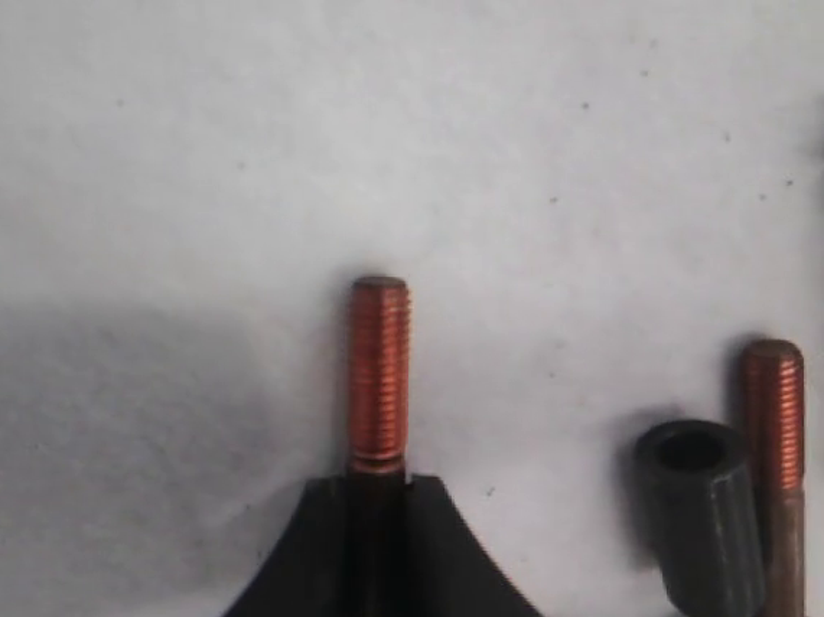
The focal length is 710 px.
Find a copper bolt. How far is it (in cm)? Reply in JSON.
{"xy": [377, 368], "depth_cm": 10.7}
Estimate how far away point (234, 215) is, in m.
0.106
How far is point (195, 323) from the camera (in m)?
0.111
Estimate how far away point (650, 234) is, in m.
0.116
